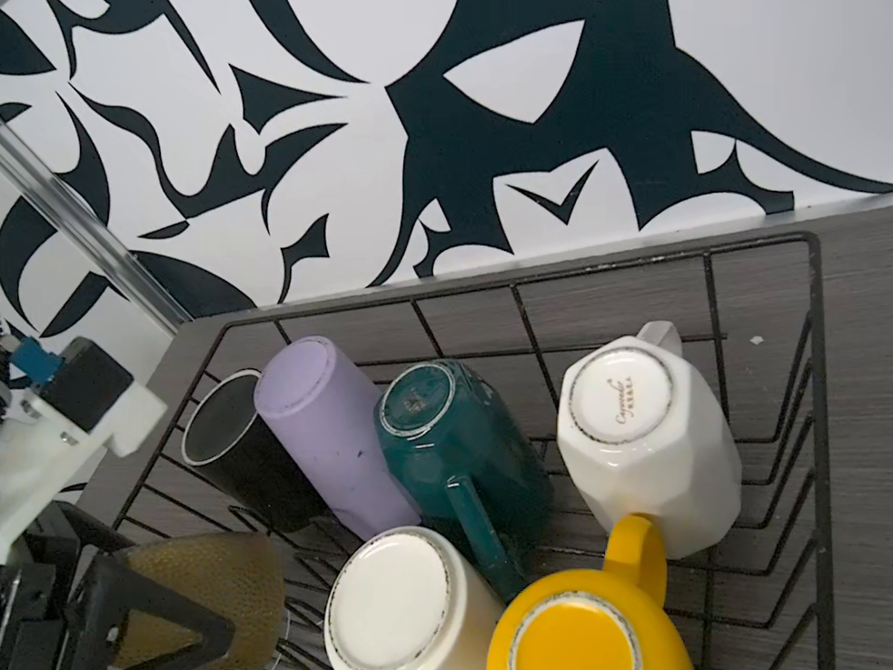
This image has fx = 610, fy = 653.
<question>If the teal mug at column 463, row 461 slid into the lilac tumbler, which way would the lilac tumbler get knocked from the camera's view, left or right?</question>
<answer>left</answer>
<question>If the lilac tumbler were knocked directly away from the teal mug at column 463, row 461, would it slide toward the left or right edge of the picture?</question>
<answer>left</answer>
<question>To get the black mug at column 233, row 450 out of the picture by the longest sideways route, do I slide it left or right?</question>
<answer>right</answer>
